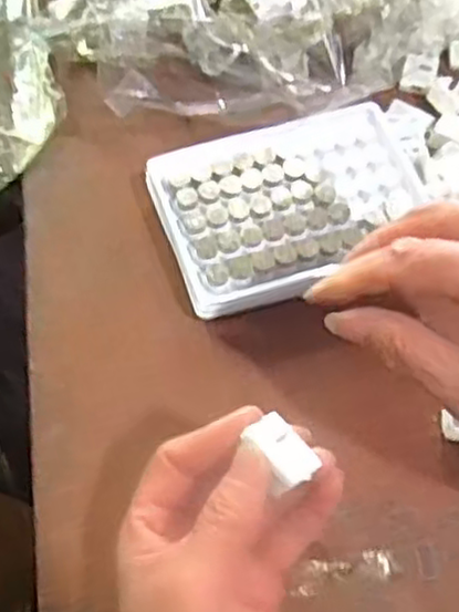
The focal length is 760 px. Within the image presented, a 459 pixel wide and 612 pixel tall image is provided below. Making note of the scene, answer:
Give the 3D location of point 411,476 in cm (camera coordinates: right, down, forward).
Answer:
(8.3, 7.9, 35.5)

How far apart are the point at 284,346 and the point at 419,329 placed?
10.9 centimetres

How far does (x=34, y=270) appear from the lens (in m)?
0.409

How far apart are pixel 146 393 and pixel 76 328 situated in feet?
0.184

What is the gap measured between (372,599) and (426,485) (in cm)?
6.1

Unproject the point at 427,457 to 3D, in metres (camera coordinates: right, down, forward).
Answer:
(0.091, 0.071, 0.360)

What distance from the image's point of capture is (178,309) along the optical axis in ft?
1.293

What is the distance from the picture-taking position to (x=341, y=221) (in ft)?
1.339

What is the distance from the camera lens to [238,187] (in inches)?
16.26

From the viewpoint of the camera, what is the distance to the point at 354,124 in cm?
44.9

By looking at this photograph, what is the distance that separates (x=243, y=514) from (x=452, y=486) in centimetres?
13.2

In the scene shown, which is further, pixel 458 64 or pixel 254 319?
pixel 458 64

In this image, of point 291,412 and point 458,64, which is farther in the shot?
point 458,64

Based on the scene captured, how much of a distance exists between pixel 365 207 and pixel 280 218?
0.148 feet

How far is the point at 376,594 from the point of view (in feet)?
1.050

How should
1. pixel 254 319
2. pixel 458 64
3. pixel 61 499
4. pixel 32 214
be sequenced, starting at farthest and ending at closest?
pixel 458 64 → pixel 32 214 → pixel 254 319 → pixel 61 499

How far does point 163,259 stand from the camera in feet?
1.351

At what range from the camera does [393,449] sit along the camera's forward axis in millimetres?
363

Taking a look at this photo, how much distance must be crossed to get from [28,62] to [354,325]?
0.972ft

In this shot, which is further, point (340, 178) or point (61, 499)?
point (340, 178)

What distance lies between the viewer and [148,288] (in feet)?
1.323

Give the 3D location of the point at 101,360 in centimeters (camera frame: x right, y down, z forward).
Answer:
(-6.4, 2.7, 37.5)

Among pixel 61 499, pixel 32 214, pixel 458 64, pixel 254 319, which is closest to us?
pixel 61 499
